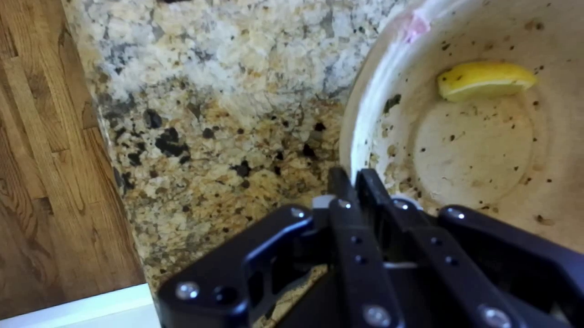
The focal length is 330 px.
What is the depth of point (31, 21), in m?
1.064
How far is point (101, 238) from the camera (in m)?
1.179
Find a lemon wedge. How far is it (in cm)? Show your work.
Location: (486, 82)
Endpoints: (437, 86), (532, 72)
Size in the image = √((532 - 437)² + (86 - 72)²) = 96 px
Real size ≈ 5.6 cm
Distance from the camera = focal length · real size / size in the image = 330 · 5.6 / 96 = 19.2 cm
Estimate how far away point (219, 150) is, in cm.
22.4
